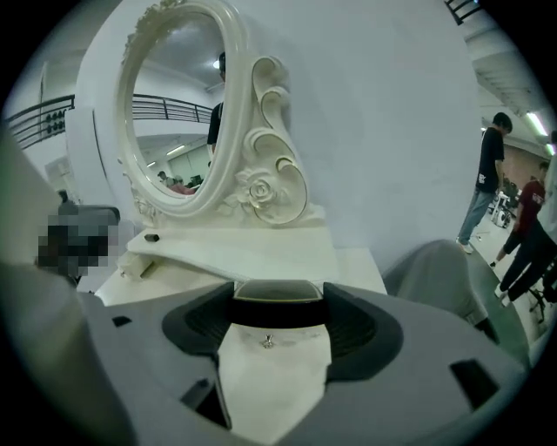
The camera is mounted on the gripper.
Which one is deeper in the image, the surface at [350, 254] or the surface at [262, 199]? surface at [350, 254]
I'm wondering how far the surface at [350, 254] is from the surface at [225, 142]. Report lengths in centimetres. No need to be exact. 37
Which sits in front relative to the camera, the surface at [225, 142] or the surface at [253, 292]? surface at [253, 292]
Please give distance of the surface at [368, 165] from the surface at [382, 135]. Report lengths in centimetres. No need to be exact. 6
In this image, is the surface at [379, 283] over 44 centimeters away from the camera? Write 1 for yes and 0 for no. 0
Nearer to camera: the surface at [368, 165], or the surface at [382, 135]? surface at [382, 135]
